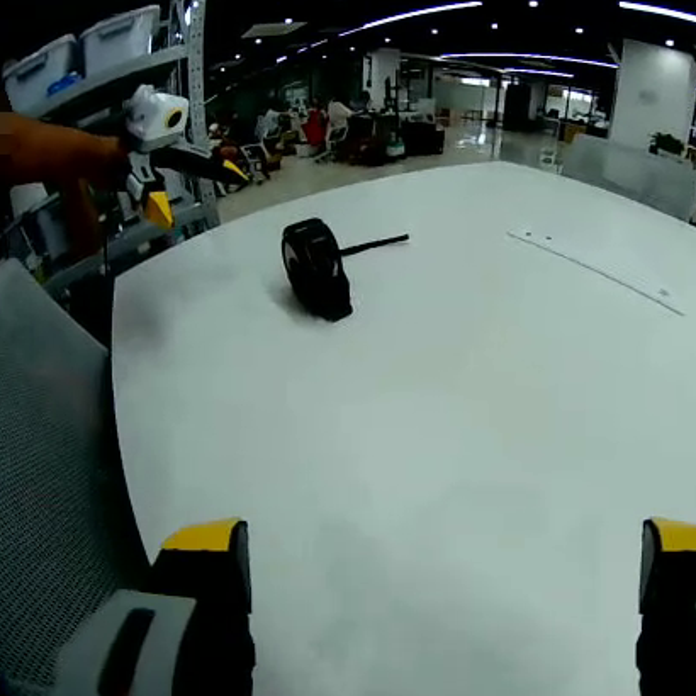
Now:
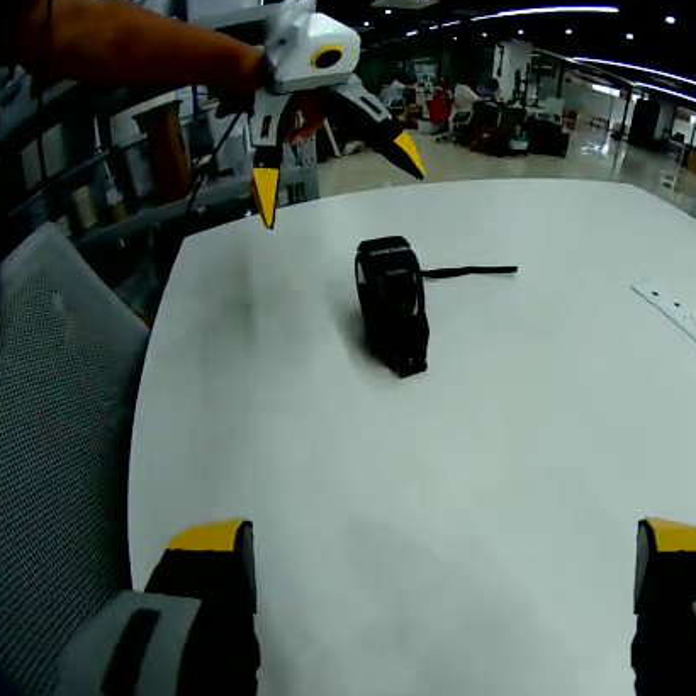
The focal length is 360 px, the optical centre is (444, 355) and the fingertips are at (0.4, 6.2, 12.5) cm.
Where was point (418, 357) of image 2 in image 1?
[344, 304]
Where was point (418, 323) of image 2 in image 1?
[340, 280]
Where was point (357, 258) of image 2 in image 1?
[283, 241]
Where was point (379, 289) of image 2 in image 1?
[307, 256]
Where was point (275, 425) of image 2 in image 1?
[231, 396]
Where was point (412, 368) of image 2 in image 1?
[341, 313]
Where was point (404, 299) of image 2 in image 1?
[328, 258]
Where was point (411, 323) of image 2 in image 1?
[334, 282]
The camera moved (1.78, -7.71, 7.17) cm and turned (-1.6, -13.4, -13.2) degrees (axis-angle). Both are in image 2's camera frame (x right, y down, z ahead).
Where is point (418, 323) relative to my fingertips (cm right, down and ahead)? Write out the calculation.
In image 1: (340, 280)
Lens distortion: too large to triangulate
Depth by eye: about 27.7 cm
Right of the camera = (x - centre x) * depth / focal length = (418 - 444) * 27.7 / 360 = -2.0 cm
Down from the camera = (y - centre y) * depth / focal length = (323 - 355) * 27.7 / 360 = -2.5 cm
From the fingertips = (right, down, depth) - fingertips = (-2.0, -2.5, 27.7) - (0.4, 6.2, 12.5) = (-2.4, -8.7, 15.2) cm
If I closed now, would that point be between the fingertips? no
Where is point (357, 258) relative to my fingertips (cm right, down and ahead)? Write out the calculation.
In image 1: (283, 241)
Lens distortion: too large to triangulate
Depth by eye: about 29.5 cm
Right of the camera: about -7.5 cm
Down from the camera: about -8.3 cm
From the fingertips = (right, down, depth) - fingertips = (-7.5, -8.3, 29.5) - (0.4, 6.2, 12.5) = (-7.9, -14.5, 17.0) cm
If I closed now, would that point be between the fingertips? no
